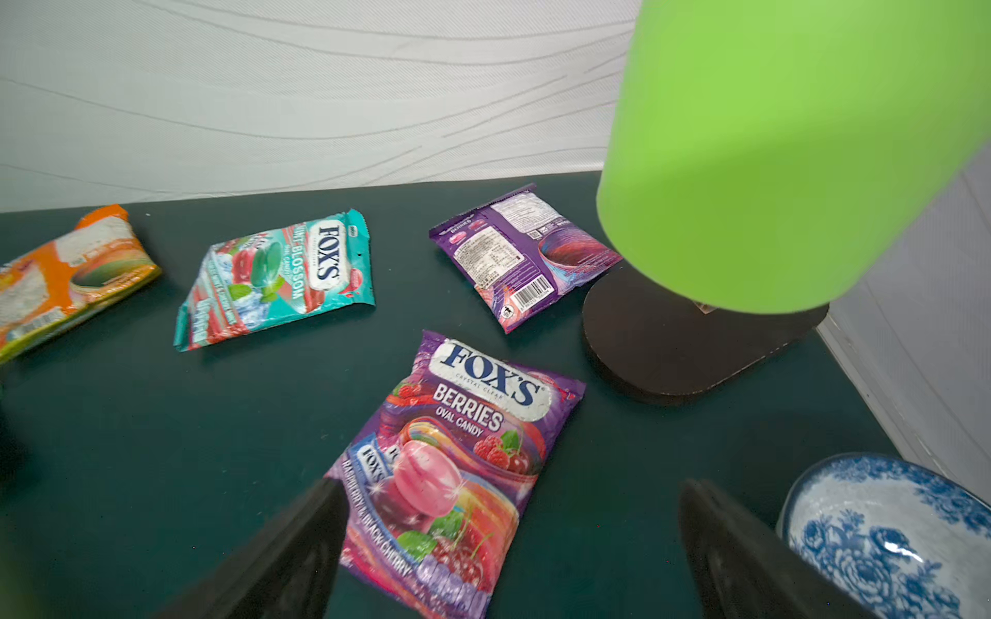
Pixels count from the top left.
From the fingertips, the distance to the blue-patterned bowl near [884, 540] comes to 9 inches.
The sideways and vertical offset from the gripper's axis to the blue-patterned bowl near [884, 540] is 8 inches right and 4 inches down.
